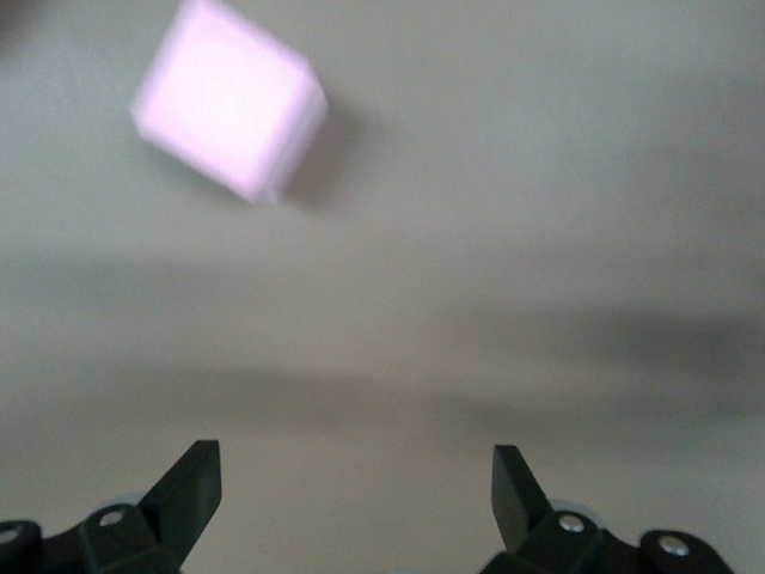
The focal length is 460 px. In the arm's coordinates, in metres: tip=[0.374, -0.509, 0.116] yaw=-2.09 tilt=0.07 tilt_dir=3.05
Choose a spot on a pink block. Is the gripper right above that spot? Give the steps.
Pink block: at (230, 101)
Going straight down, the gripper lands at: (363, 364)
Error right in the picture ≈ -0.053 m
Error up in the picture ≈ 0.140 m
Picture right, in the arm's axes = (cos(yaw), sin(yaw)) = (cos(-2.09), sin(-2.09)) = (-0.496, -0.868)
Picture up, in the arm's axes = (-sin(yaw), cos(yaw)) = (0.868, -0.496)
Move = error right * picture right + error up * picture up = -0.053 * (-0.496, -0.868) + 0.140 * (0.868, -0.496) = (0.148, -0.023) m
New position = tip + move = (0.374, -0.509) + (0.148, -0.023) = (0.522, -0.532) m
Distance to move = sqrt(0.148^2 + (-0.023)^2) = 0.150 m
Lined up (within 0.02 m)? 0.150 >= 0.02, so no
